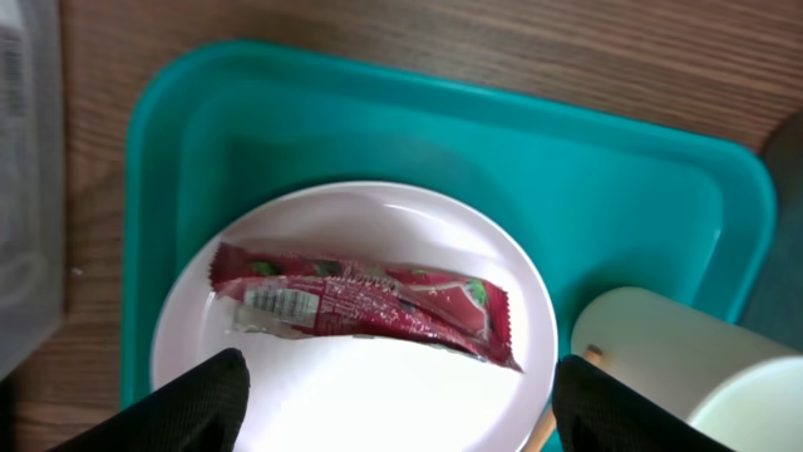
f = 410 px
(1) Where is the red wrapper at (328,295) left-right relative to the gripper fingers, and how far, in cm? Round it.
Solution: left: 3
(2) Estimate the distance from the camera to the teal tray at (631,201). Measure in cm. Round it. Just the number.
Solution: 21
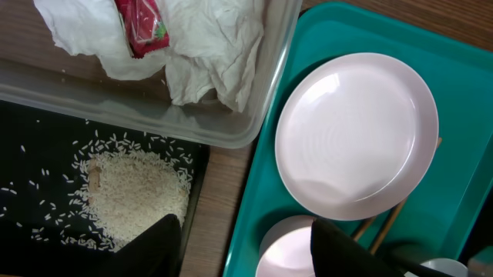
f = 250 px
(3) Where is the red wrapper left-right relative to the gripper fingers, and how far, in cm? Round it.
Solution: left: 9
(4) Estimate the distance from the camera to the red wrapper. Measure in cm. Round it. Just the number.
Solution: 22
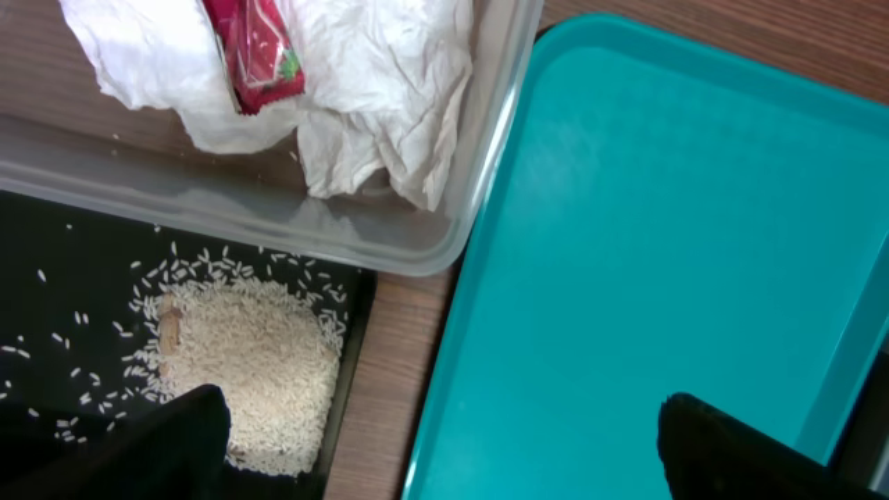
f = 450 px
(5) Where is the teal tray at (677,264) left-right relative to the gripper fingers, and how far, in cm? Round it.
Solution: right: 15
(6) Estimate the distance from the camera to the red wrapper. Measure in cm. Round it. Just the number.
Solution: 22
